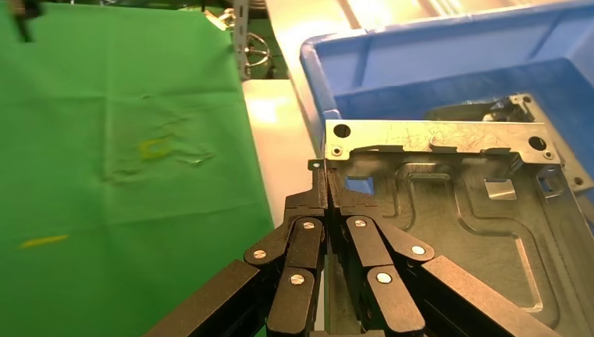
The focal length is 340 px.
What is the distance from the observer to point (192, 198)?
1.974 feet

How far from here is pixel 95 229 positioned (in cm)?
53.5

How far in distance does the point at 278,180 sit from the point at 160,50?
0.406 meters

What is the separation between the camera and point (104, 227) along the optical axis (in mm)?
540

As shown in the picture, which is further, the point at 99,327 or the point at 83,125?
the point at 83,125

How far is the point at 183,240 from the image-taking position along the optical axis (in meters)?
0.558

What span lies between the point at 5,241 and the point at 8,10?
1.749ft

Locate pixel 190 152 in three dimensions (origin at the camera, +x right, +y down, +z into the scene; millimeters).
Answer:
(-201, -29, 653)

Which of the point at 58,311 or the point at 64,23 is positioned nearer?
the point at 58,311

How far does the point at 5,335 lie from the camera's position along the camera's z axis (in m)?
0.437

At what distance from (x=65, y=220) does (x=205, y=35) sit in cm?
52.8

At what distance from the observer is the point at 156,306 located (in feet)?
1.628

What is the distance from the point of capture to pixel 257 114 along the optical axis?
2.570ft

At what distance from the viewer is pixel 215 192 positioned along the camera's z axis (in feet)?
2.035

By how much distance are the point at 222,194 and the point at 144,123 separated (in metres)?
0.209

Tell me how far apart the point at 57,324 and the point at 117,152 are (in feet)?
0.939

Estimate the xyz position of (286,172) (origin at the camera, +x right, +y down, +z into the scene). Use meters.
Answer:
(-0.022, 0.008, 0.704)

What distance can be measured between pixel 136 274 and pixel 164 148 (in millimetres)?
238

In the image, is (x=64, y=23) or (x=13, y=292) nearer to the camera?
(x=13, y=292)

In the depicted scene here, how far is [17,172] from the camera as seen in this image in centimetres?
55.4

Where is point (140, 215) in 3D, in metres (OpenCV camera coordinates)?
(-0.256, 0.077, 0.564)
